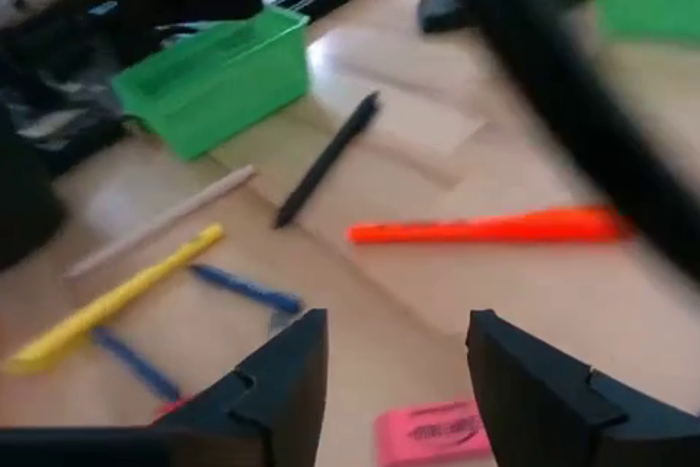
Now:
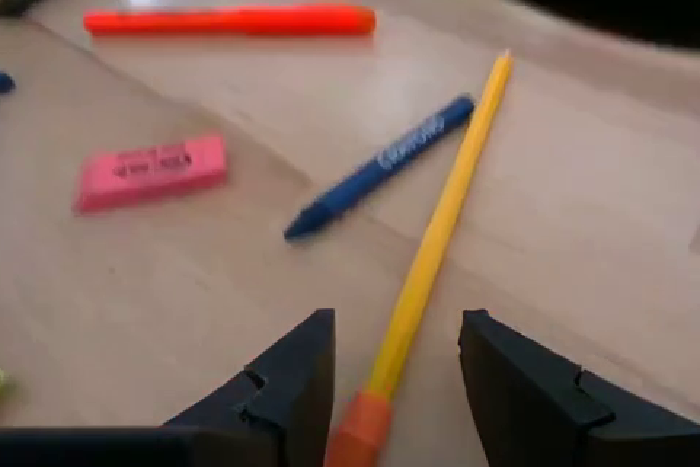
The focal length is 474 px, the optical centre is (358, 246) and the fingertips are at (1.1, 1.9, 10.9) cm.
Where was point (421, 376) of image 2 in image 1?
out of view
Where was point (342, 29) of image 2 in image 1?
[590, 237]
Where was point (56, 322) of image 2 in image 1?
out of view
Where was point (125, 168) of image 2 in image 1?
[419, 430]
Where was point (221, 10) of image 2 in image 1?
[474, 222]
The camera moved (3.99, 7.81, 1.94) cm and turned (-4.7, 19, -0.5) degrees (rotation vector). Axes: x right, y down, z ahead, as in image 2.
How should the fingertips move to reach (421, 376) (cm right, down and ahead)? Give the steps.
Match in image 1: out of view, so can't triangulate
Depth ≈ 11.4 cm
Right of the camera = (x - centre x) · depth / focal length = (421 - 358) · 11.4 / 474 = 1.5 cm
Down from the camera = (y - centre y) · depth / focal length = (376 - 246) · 11.4 / 474 = 3.1 cm
From the fingertips = (right, down, depth) - fingertips = (1.5, 3.1, 11.4) - (1.1, 1.9, 10.9) = (0.4, 1.2, 0.5) cm
Between the fingers? maybe
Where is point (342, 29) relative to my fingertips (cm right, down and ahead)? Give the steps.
Match in image 1: (590, 237)
Lens distortion: small
With the camera's turn undone = (590, 237) rotated by (4.7, -19, 0.5) degrees = (418, 202)
Shift in y = 202 - 29 = 173 px
Pixels from centre = 202 - 246 = -44 px
Depth = (focal length · move down - pixels from centre · move ahead) / shift = (474 · 7.81 - (-44) · 1.94) / 173 = (3701.94 - (-85.36)) / 173 = 3787.3 / 173 = 21.9 cm
Right of the camera = (x - centre x) · depth / focal length = (342 - 358) · 21.9 / 474 = -0.7 cm
Down from the camera = (y - centre y) · depth / focal length = (29 - 246) · 21.9 / 474 = -10.0 cm
From the fingertips = (right, down, depth) - fingertips = (-0.7, -10.0, 21.9) - (1.1, 1.9, 10.9) = (-1.8, -11.9, 11.0) cm
Between the fingers? no
